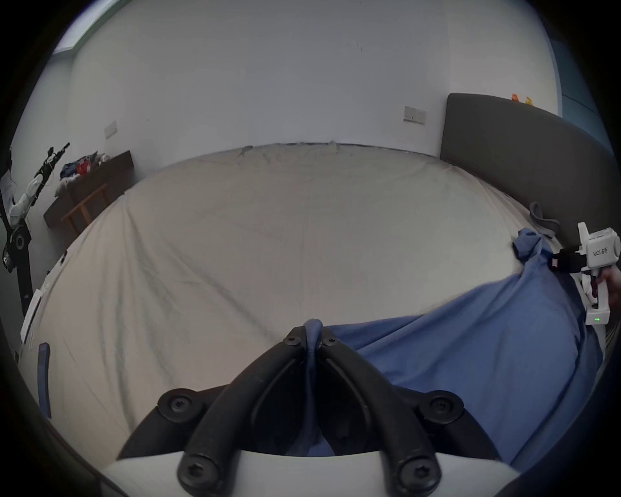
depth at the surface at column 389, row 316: 6.5 in
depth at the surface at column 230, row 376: 4.8 in
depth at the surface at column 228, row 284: 7.9 in
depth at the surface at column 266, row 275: 8.3 in
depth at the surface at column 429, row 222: 11.9 in
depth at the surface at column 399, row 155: 32.1 in
